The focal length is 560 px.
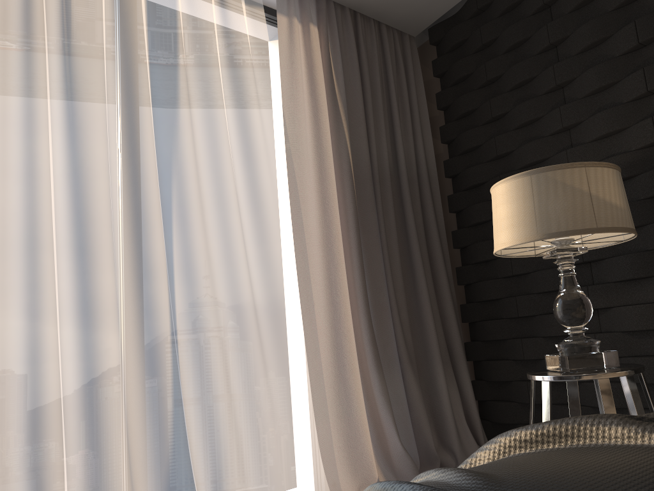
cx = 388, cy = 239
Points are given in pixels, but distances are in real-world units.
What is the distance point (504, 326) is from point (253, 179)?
1379 mm

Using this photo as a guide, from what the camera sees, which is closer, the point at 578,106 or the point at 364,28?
the point at 578,106

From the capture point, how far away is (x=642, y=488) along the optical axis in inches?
18.4

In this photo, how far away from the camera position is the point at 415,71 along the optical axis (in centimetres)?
332

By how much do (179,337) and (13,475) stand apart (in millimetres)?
645

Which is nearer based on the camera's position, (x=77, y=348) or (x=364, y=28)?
(x=77, y=348)

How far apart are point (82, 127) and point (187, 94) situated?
45 centimetres

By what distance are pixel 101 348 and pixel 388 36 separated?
2267 mm

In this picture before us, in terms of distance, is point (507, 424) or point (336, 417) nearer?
point (336, 417)

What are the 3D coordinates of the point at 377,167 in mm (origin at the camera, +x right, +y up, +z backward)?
(-56, 372, -2874)

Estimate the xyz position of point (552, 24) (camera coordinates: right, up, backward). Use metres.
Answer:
(0.74, 0.97, -2.53)

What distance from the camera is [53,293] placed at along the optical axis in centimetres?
177

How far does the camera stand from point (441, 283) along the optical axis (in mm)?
2982

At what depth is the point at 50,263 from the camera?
5.81ft

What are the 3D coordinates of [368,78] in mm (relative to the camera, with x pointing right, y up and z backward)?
(-105, 854, -2972)

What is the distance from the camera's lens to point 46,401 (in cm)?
170

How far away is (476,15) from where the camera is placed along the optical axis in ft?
9.79

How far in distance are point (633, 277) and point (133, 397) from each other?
1.90m

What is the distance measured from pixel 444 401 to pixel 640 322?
3.22ft

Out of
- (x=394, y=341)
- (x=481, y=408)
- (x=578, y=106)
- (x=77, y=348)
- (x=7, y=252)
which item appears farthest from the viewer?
(x=481, y=408)

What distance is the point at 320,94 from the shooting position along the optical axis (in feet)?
8.86

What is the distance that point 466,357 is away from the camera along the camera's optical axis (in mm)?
2944

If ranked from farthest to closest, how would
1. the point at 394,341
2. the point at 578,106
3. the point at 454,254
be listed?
the point at 454,254 → the point at 394,341 → the point at 578,106
